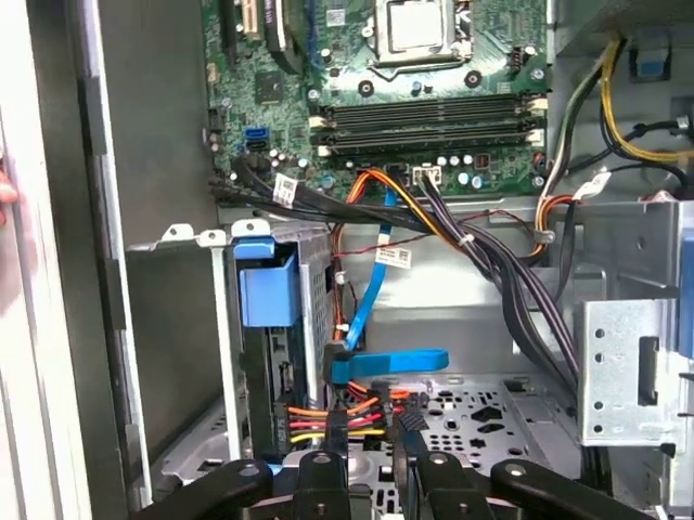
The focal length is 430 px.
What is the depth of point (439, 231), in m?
0.262
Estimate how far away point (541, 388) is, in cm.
32.7
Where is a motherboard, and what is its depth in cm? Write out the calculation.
Position in the image: (413, 89)
Endpoints: (208, 99), (545, 99)
Size in pixels = 545 − 208 = 337 px
True size ≈ 24.2 cm
Depth = focal length × true size ÷ size in pixels = 430 × 24.2 ÷ 337 = 30.9 cm
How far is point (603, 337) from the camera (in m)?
0.170
